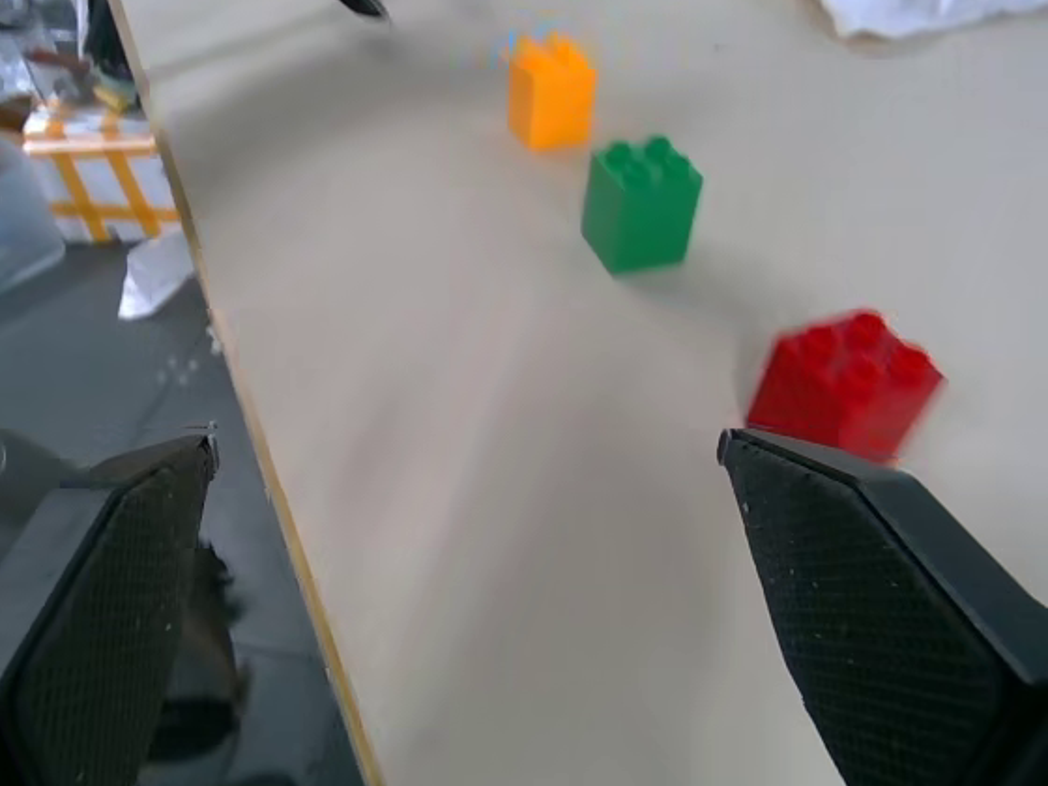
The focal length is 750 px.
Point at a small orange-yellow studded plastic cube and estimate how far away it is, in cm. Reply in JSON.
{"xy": [551, 75], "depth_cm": 33.0}
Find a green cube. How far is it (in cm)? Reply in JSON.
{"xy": [642, 188], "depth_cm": 26.2}
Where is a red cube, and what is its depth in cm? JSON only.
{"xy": [850, 388], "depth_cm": 19.0}
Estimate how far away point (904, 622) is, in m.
0.07
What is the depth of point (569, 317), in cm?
26.9
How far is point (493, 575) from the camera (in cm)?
19.7
